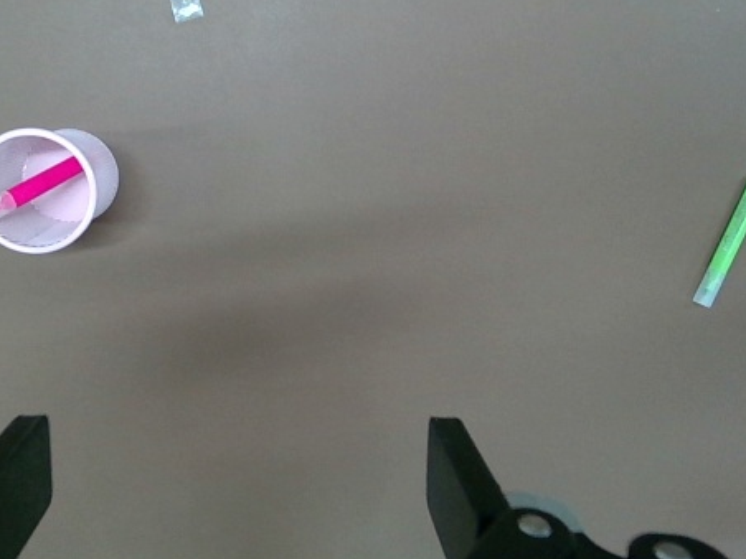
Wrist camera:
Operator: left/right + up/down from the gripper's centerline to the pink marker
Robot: 7.1 in left; 1.3 in up
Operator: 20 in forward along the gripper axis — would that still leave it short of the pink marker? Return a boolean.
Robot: False
